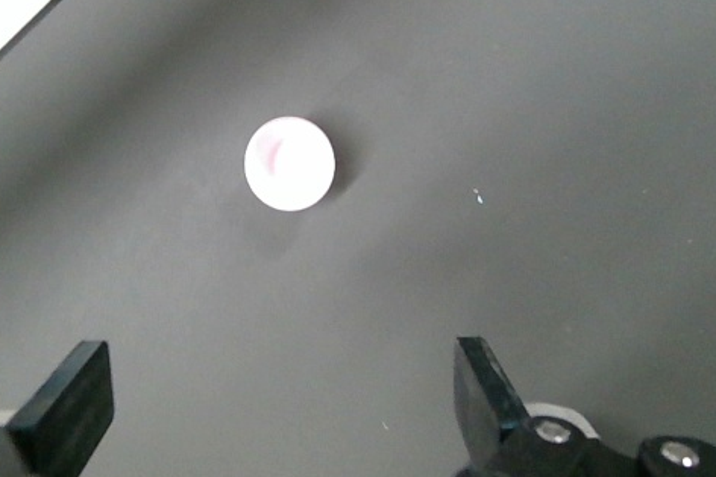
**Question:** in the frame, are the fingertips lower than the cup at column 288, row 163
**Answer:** Yes

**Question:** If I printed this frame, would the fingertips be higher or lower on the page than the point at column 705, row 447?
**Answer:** Higher

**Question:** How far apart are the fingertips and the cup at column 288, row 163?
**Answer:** Approximately 375 millimetres

